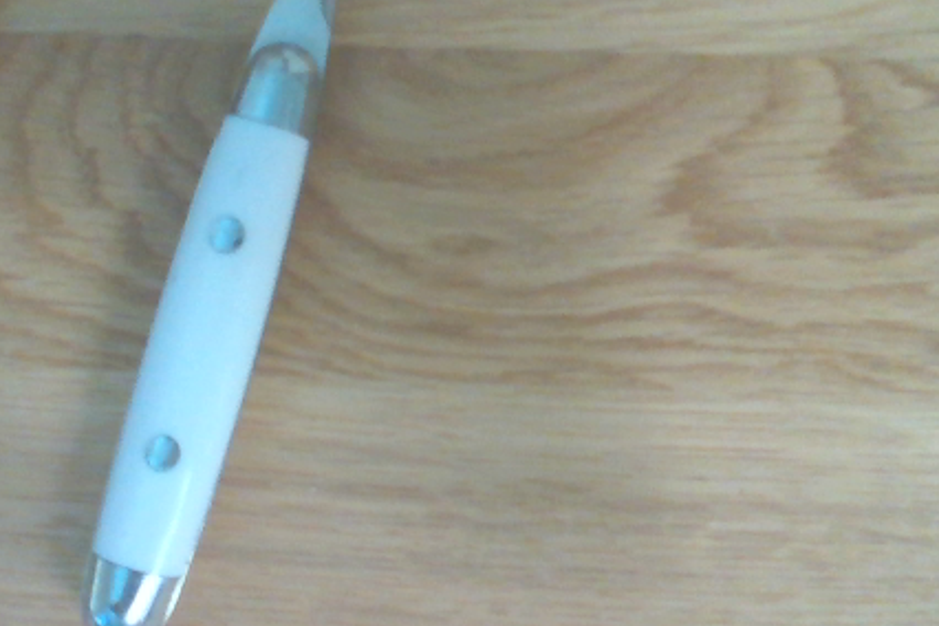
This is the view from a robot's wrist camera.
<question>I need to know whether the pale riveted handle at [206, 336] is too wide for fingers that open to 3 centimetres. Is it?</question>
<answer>no</answer>
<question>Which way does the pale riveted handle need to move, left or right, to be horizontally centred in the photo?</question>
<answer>right</answer>
